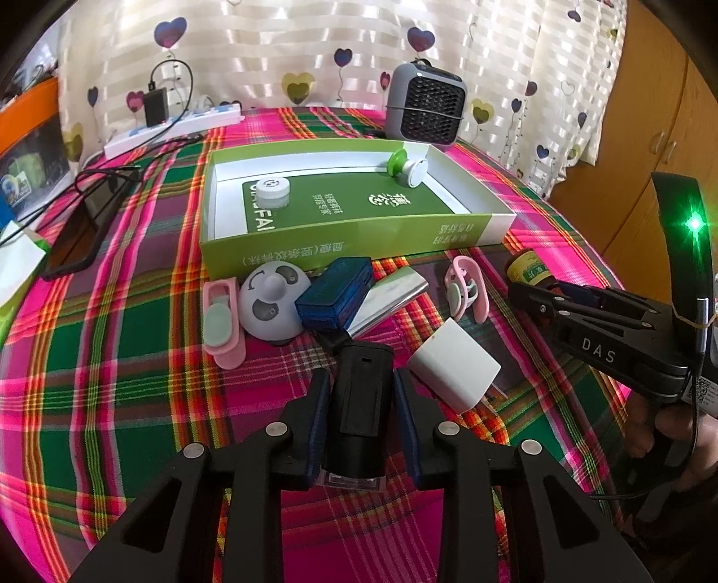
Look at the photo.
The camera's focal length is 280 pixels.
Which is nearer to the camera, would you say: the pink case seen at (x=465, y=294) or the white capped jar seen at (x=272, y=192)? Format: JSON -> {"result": "pink case"}
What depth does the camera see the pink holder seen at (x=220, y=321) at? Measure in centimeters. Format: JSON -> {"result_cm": 11.4}
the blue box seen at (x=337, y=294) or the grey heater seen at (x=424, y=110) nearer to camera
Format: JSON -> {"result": "blue box"}
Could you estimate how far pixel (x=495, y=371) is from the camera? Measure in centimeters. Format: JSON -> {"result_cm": 12.4}
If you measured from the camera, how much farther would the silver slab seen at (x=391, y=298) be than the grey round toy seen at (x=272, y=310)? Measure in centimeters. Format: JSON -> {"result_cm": 2.6}
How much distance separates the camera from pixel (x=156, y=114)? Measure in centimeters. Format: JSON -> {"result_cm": 27.9}
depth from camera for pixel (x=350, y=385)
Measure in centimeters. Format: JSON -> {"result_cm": 10.8}
